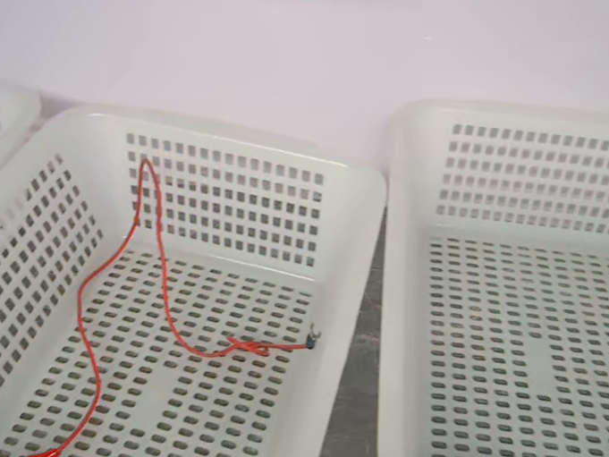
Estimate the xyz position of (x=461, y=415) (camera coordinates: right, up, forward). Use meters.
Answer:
(0.114, -0.127, 0.418)

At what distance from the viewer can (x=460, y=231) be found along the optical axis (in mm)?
554

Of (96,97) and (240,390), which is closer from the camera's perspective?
(240,390)

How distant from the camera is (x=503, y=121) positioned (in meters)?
0.513

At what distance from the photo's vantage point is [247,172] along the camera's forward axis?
18.91 inches

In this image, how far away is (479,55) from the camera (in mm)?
536

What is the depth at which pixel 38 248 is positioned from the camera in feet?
1.478

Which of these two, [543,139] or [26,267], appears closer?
[26,267]

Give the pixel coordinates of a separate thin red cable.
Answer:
(90, 360)

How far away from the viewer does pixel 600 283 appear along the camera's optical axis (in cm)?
51.5

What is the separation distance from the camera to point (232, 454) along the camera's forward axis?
1.283 feet

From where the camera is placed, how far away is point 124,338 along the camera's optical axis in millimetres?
458

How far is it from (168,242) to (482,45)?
0.307 m

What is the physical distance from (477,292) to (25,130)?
0.377 meters

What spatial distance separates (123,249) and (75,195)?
60mm

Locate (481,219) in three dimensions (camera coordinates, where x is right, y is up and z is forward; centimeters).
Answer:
(16.1, 0.4, 55.1)

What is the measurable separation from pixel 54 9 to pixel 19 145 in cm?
14.9

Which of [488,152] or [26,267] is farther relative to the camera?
[488,152]
